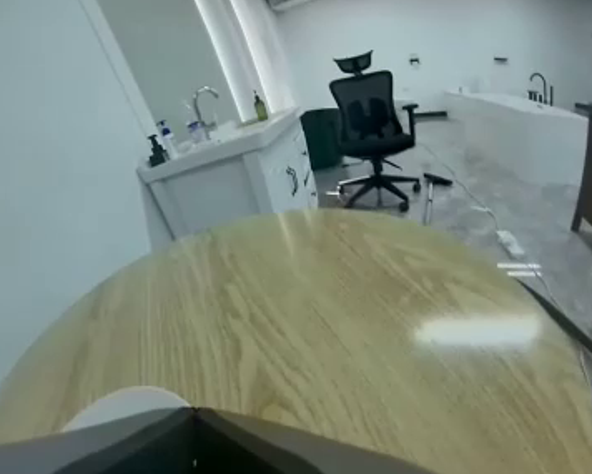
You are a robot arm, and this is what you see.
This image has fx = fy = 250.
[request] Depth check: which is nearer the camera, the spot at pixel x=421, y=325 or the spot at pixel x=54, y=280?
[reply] The spot at pixel x=421, y=325.
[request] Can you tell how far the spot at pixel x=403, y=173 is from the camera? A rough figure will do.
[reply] 240 centimeters.
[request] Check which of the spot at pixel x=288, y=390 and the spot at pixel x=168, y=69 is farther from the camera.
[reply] The spot at pixel x=168, y=69.
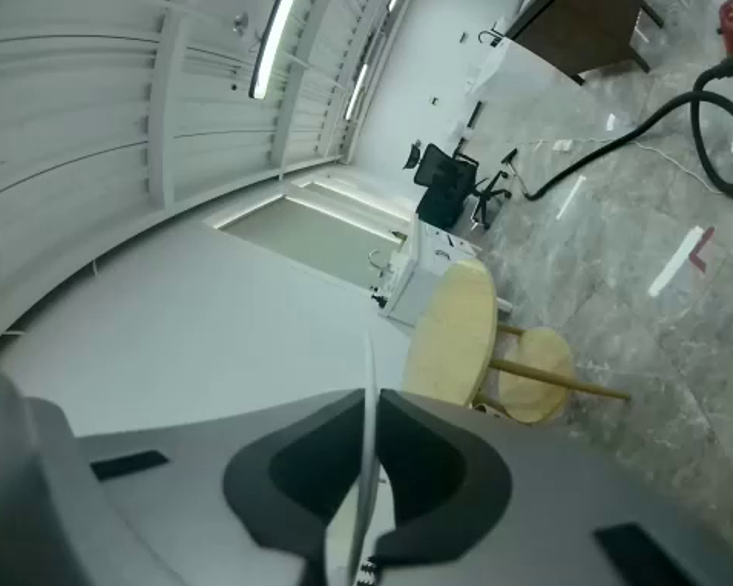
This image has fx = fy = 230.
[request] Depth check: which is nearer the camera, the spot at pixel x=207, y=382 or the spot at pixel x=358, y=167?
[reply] The spot at pixel x=207, y=382.
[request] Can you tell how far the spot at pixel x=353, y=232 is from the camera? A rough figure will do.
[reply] 282 centimeters.
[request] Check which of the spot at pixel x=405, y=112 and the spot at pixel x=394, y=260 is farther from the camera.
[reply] The spot at pixel x=405, y=112.
